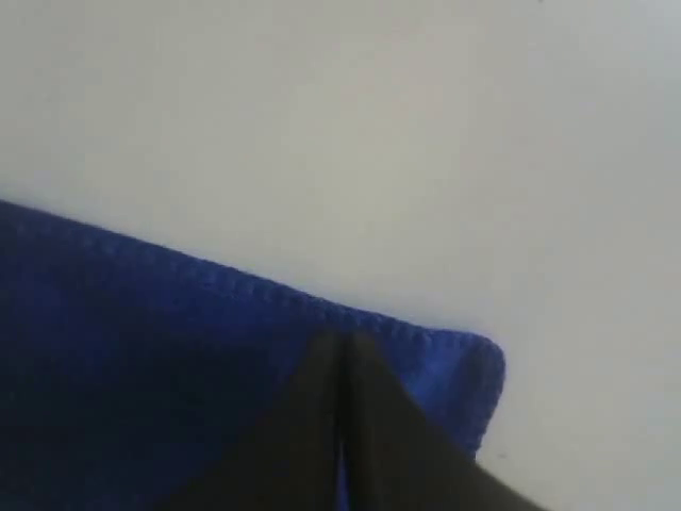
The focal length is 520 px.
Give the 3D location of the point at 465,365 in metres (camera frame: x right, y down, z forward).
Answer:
(0.033, 0.035, 0.139)

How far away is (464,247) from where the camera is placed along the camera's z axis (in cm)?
13.5

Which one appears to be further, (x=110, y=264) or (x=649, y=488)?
(x=649, y=488)

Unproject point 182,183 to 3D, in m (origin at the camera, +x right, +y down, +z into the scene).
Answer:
(-0.037, -0.012, 0.123)

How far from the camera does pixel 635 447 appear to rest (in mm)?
159

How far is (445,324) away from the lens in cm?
14.1

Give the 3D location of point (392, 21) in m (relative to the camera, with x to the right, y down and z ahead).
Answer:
(0.012, -0.048, 0.119)

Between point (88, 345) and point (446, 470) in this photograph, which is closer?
point (446, 470)

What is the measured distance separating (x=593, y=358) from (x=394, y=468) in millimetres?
104

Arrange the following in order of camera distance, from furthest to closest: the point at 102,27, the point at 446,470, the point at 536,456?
the point at 536,456 → the point at 102,27 → the point at 446,470

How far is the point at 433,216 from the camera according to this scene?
0.433 feet

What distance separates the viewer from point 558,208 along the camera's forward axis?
0.443ft

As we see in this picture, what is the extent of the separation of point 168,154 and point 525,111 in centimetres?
8.5

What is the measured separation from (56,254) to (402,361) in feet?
0.28

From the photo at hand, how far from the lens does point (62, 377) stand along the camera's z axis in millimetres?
123

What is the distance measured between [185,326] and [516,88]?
97 millimetres

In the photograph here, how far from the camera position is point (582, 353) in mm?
148

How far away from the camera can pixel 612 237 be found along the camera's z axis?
13.9 centimetres

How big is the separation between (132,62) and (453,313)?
3.89 inches

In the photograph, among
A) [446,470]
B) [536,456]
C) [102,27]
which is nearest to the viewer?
[446,470]

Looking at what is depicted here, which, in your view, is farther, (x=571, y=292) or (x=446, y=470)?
(x=571, y=292)

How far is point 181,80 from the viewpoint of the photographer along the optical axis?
0.12 metres

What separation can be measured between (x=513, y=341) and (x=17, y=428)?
12.6 cm
